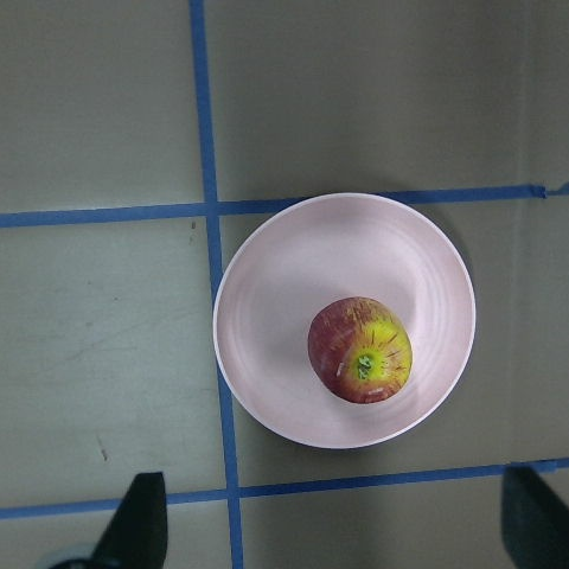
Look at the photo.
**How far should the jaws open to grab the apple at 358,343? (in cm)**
roughly 6.5 cm

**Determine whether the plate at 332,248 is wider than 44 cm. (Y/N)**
N

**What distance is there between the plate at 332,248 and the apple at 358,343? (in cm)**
Roughly 8.2 cm in a straight line.

